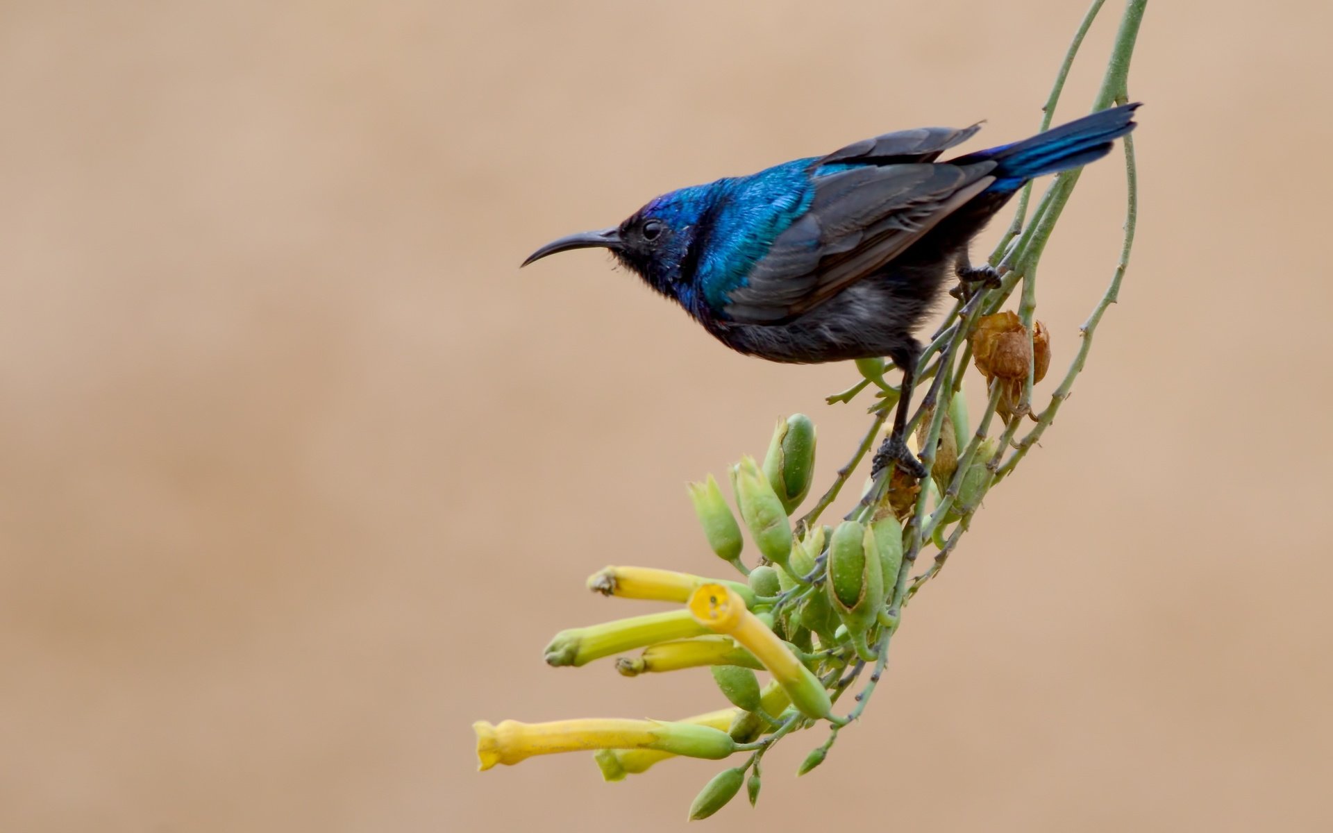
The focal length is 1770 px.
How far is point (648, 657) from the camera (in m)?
0.26
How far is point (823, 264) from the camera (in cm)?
34.2
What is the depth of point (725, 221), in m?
0.36
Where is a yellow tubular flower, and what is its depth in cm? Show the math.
Location: (595, 736)
Edges: (478, 738), (731, 738)
Apparent size = 731 − 478 = 253 px
Physical size ≈ 3.8 cm
Distance from the camera = focal length × physical size / apparent size = 1770 × 3.8 / 253 = 26.6 cm
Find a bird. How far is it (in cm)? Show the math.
Location: (843, 241)
Edges: (523, 263), (1136, 124)
Apparent size = √((1136 − 523)² + (263 − 124)²) = 629 px
Physical size ≈ 12.1 cm
Distance from the camera = focal length × physical size / apparent size = 1770 × 12.1 / 629 = 34.0 cm
